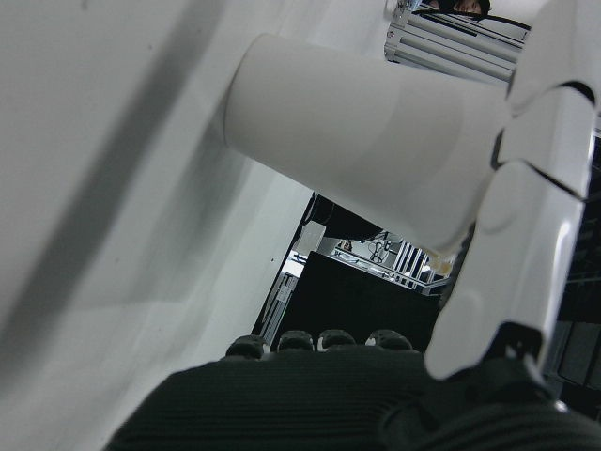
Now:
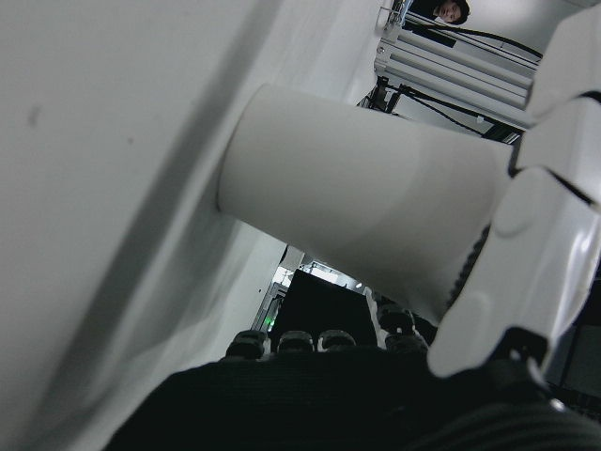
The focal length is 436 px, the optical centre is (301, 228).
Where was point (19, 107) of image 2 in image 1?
out of view
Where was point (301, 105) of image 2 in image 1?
[295, 47]
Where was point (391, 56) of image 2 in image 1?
[401, 40]
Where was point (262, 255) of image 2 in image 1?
[273, 219]
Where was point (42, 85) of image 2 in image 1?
out of view
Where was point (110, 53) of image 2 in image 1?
out of view
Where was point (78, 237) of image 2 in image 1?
[107, 114]
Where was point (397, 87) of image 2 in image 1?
hidden
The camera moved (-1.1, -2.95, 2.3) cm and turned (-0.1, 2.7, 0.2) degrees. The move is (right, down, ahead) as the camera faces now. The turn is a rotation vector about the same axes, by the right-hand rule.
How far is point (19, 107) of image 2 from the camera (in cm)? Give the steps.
Match in image 1: out of view, so can't triangulate
Depth ≈ 5.5 cm
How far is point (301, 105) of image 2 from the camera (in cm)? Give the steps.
Match in image 1: (295, 47)
Lens distortion: small
Corrected for the turn = (295, 47) rotated by (0.1, -2.7, -0.2) degrees = (274, 46)
Shift in y = 46 - 105 = -59 px
Pixels from centre = 46 - 228 = -182 px
Depth = (focal length * move down - pixels from centre * move ahead) / shift = (436 * (-2.95) - (-182) * 2.3) / (-59) = (-1286.2 - (-418.6)) / (-59) = -867.6 / (-59) = 14.7 cm
